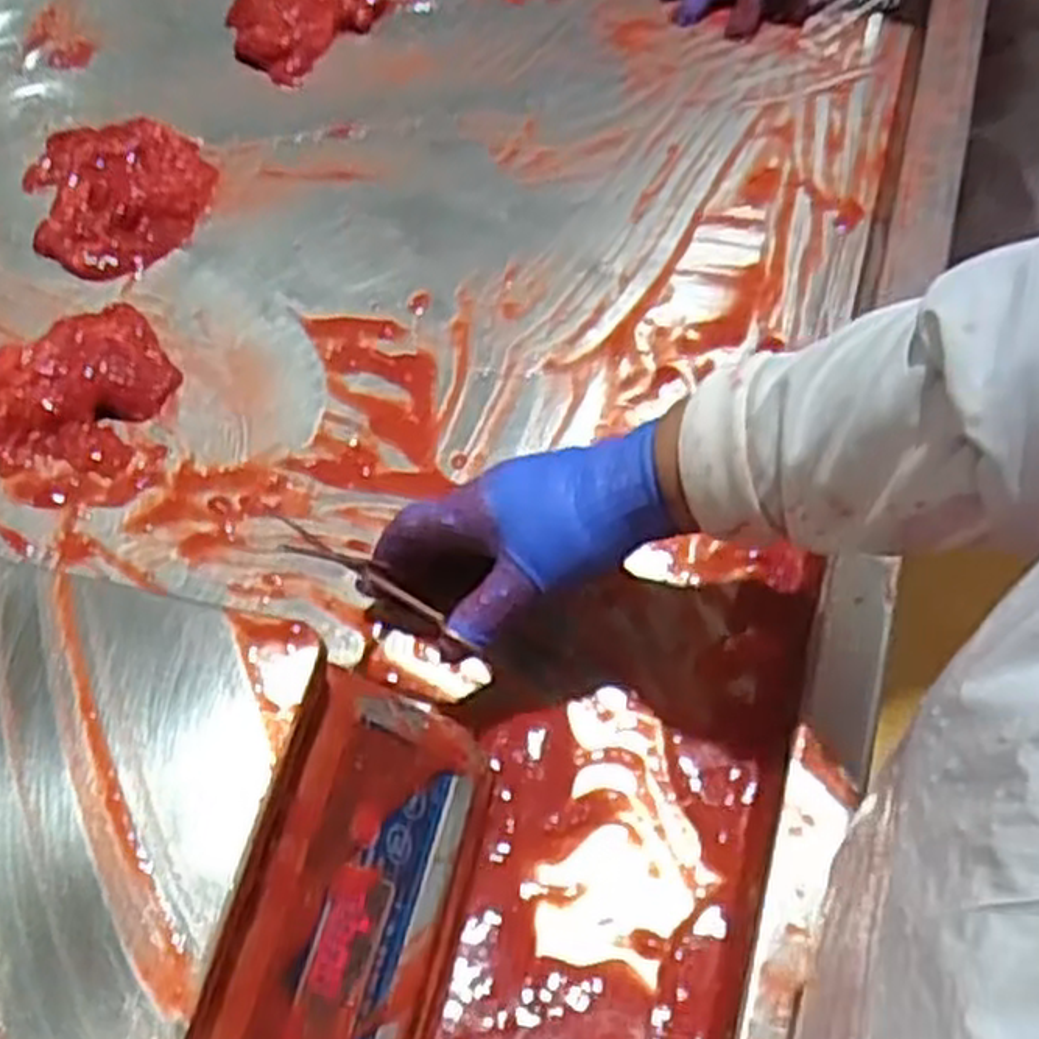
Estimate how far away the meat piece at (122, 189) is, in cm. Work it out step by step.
Edges: (24, 184), (217, 184)
Real size ~ 14.2 cm
Size in the image = 217 - 24 = 193 px
Focal length ~ 1090 px
Depth = focal length * real size / size in the image = 1090 * 14.2 / 193 = 80.2 cm
